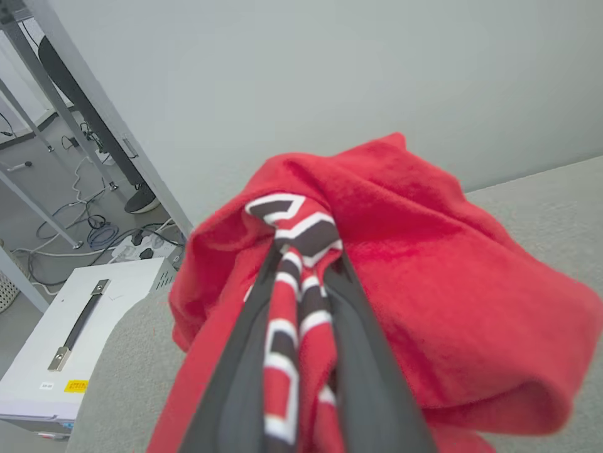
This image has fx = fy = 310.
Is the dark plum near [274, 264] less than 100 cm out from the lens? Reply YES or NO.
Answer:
This image doesn't seem to have a dark plum in it.
How far is the white box near [81, 315] from me, looking through this camera, in centimeters?
Answer:
The camera is 62.4 cm from the white box near [81, 315].
